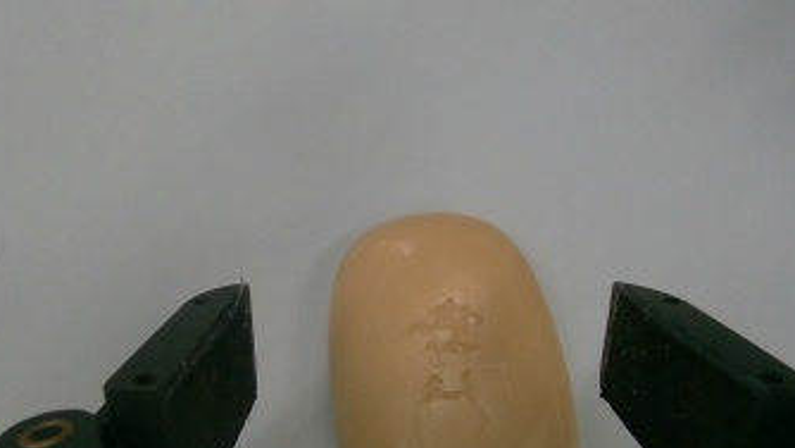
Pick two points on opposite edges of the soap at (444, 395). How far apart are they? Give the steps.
Physical span: about 5.5 cm
Edges: (336, 409), (568, 380)
Span in the image = sqrt((568 - 336)^2 + (409 - 380)^2) = 234 px
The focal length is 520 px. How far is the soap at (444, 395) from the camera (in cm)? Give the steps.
Distance from the camera = focal length * physical span / span in the image = 520 * 5.5 / 234 = 12.2 cm
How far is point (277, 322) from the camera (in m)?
0.149
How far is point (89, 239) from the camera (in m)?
0.161
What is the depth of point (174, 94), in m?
0.184
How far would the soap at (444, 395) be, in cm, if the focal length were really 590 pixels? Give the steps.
Distance from the camera = focal length * physical span / span in the image = 590 * 5.5 / 234 = 13.9 cm
